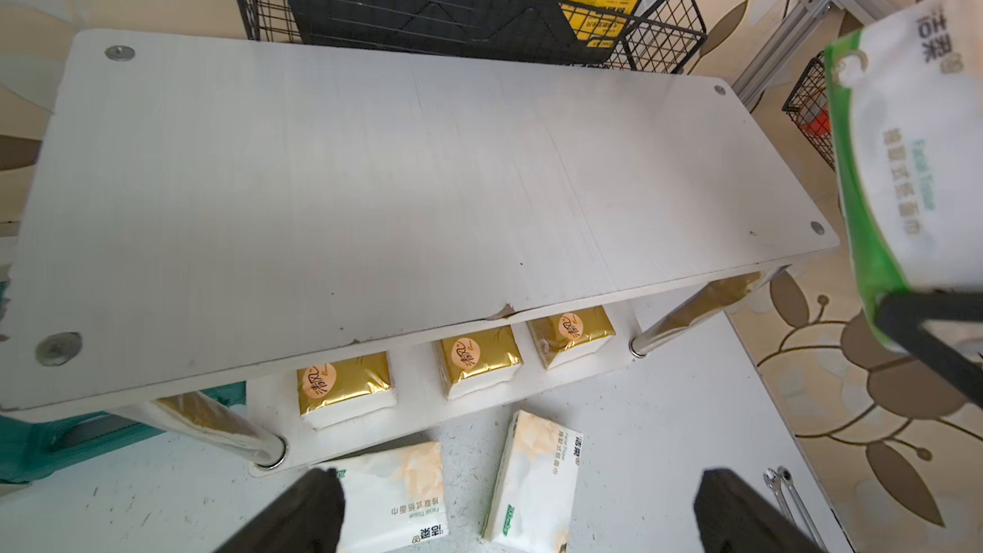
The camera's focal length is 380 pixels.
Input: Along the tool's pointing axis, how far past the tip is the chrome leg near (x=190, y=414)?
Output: Roughly 9.3 cm.
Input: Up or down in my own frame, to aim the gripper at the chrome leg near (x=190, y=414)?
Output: Down.
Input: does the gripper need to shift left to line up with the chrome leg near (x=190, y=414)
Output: yes
